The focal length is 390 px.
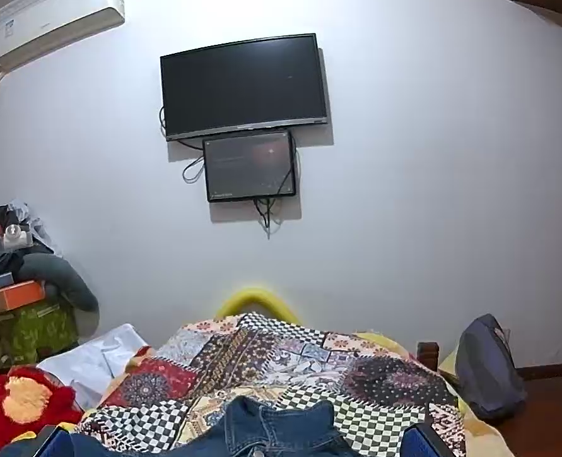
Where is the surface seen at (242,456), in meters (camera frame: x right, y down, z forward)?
(-0.053, 0.341, 0.510)

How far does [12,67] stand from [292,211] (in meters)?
1.949

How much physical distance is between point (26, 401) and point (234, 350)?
53.9 centimetres

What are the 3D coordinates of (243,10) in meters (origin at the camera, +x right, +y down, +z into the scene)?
(-0.146, -1.096, 1.702)

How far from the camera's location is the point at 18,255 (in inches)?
61.69

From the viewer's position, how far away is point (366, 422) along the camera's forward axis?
607mm

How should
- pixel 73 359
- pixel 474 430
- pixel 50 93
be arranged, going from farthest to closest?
1. pixel 50 93
2. pixel 73 359
3. pixel 474 430

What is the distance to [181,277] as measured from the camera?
184.6 centimetres

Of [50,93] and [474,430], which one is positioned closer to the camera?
[474,430]

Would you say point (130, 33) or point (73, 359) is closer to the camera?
point (73, 359)

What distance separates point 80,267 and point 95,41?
1.280 metres

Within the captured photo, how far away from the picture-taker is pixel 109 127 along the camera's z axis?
71.64 inches

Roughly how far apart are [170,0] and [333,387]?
1949 millimetres

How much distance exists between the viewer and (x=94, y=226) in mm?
1867

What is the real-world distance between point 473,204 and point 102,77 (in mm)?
1940

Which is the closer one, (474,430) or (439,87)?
(474,430)

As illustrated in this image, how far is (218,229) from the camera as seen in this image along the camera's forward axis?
71.25 inches

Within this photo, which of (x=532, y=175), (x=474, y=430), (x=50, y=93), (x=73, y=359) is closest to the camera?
(x=474, y=430)

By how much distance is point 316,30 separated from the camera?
1.679 metres

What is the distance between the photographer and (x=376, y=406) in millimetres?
659

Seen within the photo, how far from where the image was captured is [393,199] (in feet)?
5.629

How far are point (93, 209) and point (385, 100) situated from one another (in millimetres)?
1537

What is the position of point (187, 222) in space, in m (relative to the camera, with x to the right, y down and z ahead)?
(-0.443, -0.035, 1.822)
